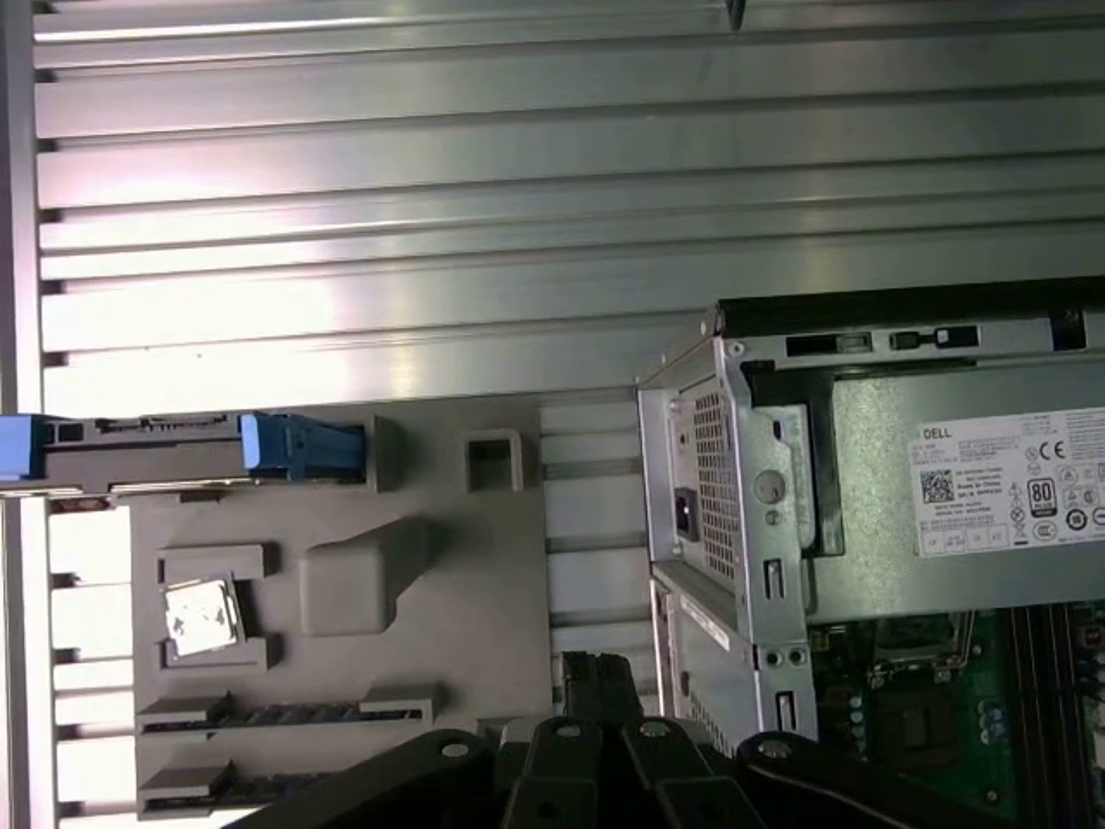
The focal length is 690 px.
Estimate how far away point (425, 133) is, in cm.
37.9
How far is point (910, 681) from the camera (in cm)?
34.8
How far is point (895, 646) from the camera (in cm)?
34.6
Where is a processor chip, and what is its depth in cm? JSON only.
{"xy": [201, 608], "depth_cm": 34.2}
